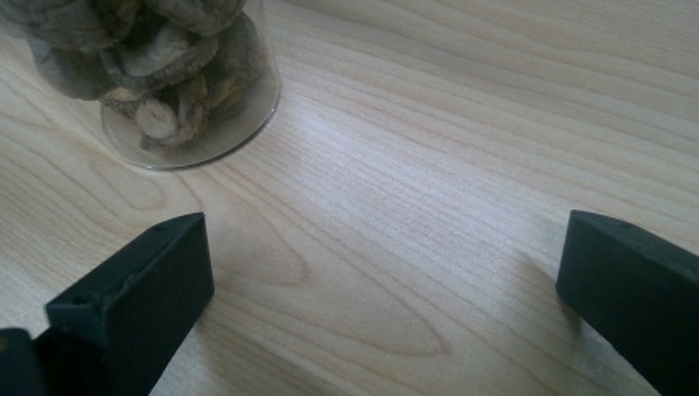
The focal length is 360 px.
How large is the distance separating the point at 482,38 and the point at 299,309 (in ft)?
0.367

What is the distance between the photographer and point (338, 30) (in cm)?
13.1

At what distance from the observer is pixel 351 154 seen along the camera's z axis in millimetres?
105

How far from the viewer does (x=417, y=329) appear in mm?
82

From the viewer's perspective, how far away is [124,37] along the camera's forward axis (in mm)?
72

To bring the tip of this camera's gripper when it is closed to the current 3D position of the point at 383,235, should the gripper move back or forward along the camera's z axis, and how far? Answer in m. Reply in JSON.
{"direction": "back", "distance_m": 0.020}

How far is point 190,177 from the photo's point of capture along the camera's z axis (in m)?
0.101

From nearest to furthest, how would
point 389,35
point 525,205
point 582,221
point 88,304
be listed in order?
point 88,304 < point 582,221 < point 525,205 < point 389,35

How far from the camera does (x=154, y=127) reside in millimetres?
89

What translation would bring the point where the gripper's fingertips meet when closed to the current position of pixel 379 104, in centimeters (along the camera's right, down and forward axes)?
(0.1, -3.6, 0.1)

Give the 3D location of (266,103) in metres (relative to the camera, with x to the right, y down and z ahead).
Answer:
(-0.025, -0.029, 0.109)

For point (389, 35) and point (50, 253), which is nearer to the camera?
point (50, 253)

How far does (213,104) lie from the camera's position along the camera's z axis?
0.311 ft

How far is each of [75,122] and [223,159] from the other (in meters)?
0.051

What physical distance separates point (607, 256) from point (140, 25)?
0.103 meters

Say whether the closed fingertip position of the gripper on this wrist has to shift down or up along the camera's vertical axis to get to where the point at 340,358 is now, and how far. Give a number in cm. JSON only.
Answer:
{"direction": "down", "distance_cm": 2.9}

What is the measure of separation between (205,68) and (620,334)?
105 mm

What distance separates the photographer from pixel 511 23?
0.133m

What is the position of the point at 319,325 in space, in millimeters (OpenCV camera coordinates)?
(-7, 29, 82)

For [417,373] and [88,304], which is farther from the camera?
[417,373]

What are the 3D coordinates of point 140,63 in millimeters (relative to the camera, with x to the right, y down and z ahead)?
(-45, -29, 78)

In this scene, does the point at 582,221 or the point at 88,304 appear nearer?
the point at 88,304

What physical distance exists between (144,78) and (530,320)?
0.103 m

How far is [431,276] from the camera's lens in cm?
8.7

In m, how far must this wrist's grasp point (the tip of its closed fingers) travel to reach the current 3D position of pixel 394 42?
0.065

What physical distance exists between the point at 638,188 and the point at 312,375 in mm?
100

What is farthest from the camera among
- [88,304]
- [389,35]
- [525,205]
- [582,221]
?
[389,35]
